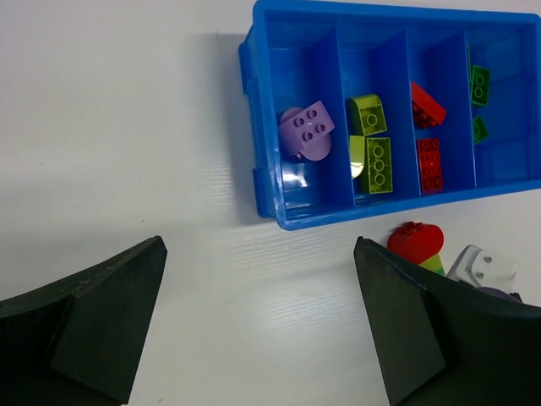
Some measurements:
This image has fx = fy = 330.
**If I put my fingers on the left side of the green brick at (479, 74), from the camera's view, are they between the green brick at (479, 74) and the purple brick at (305, 130)?**
yes

**If you sort the green brick at (479, 74) and the green lego at (365, 107) by negative x ascending, which is at index 0, the green lego at (365, 107) or the green brick at (479, 74)?**
the green brick

